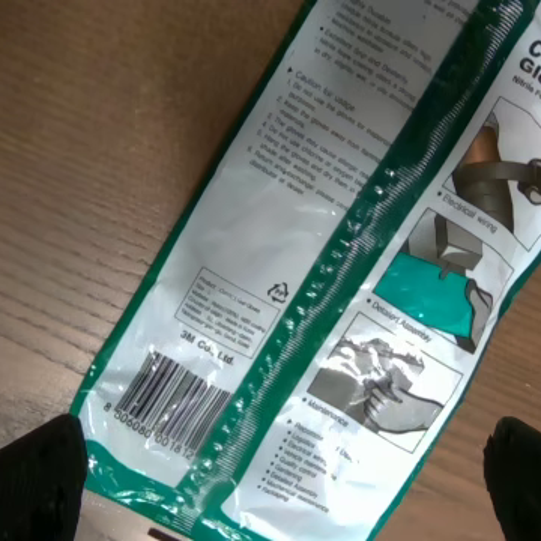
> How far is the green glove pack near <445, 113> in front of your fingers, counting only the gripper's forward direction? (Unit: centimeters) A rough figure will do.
12
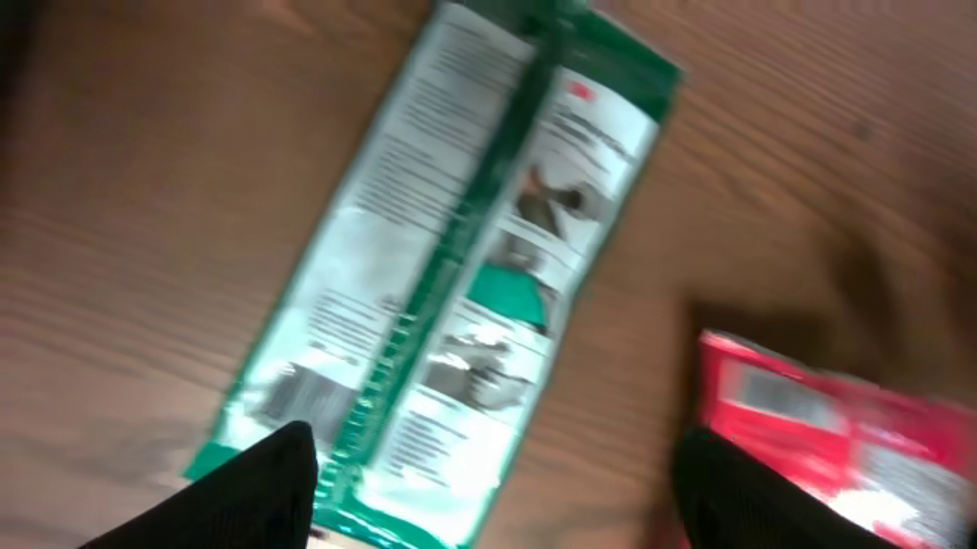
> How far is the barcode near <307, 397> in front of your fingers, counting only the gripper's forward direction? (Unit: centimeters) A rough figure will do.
11
